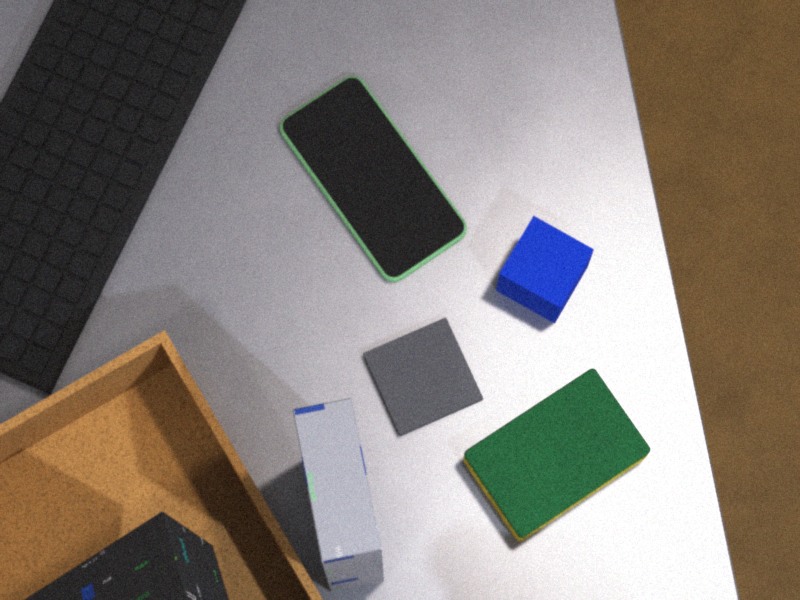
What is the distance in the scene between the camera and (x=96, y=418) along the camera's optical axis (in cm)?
147.8

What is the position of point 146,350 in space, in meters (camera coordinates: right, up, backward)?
(-0.175, -0.035, -1.416)

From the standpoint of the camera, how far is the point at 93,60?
1.528m

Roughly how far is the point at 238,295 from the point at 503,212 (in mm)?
204

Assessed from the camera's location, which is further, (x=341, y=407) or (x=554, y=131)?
(x=554, y=131)

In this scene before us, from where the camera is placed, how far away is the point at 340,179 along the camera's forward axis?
1.515 metres

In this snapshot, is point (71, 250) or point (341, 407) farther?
point (71, 250)

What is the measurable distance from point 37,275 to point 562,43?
1.402 feet

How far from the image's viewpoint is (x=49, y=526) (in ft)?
4.786

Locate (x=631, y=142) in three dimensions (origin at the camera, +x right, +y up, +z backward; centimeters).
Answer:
(17.2, 11.7, -153.1)

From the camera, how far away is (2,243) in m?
1.498

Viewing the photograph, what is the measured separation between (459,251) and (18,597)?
402 millimetres

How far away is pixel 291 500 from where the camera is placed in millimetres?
1466

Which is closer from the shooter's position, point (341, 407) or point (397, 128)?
point (341, 407)

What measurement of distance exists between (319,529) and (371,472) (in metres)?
0.200

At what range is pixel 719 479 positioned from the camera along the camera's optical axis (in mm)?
2180

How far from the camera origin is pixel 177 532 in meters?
1.320
